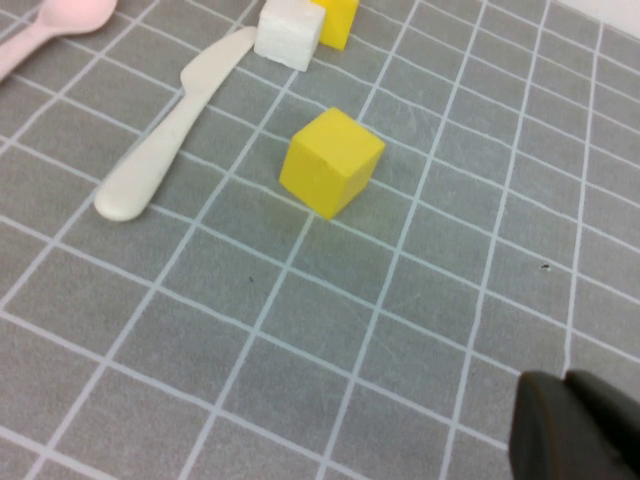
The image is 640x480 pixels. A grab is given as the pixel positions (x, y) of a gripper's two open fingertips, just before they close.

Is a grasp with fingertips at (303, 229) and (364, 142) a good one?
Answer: Yes

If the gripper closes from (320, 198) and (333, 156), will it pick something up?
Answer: No

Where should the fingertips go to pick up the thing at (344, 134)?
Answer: [[283, 144], [369, 208]]

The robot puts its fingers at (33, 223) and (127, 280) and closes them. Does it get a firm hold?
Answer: No

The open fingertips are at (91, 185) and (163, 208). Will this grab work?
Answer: Yes

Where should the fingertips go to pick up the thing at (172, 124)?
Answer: [[101, 143], [200, 186]]

